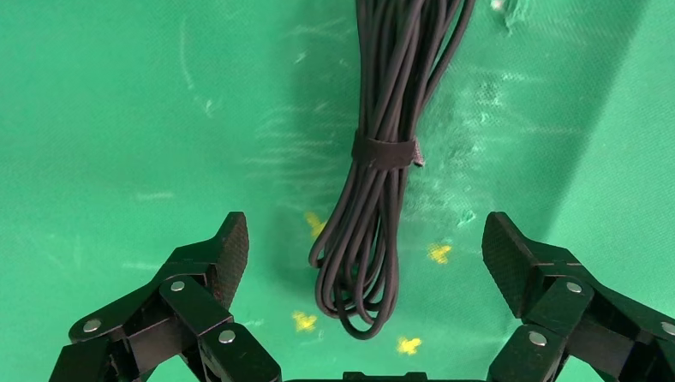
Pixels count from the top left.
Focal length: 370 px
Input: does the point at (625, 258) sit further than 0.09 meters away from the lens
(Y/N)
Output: Y
